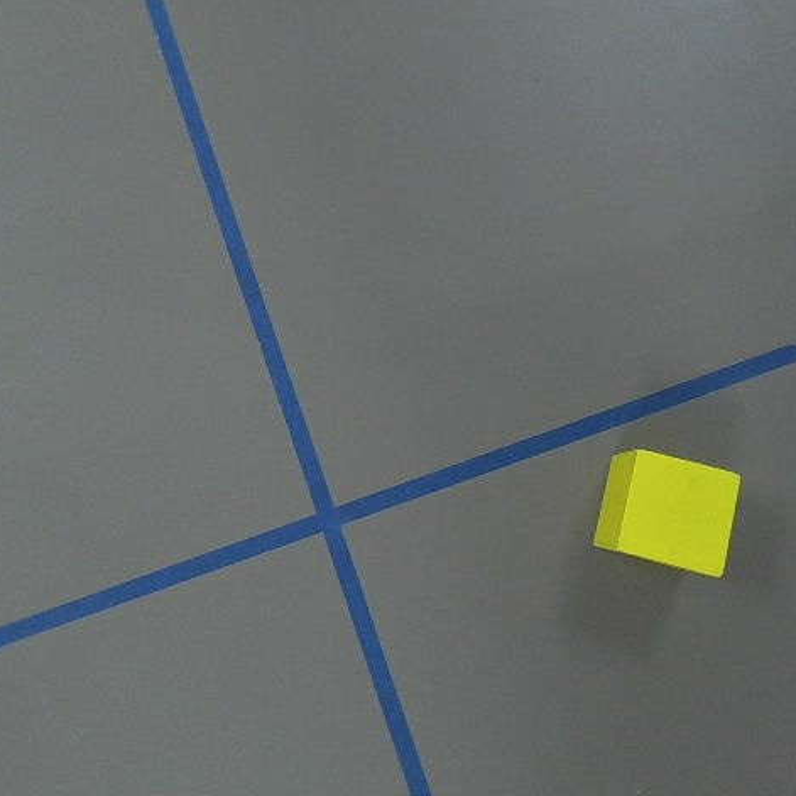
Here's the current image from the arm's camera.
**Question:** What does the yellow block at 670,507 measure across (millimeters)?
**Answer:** Approx. 59 millimeters

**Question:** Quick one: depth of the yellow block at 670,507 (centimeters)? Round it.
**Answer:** Approx. 37 centimeters

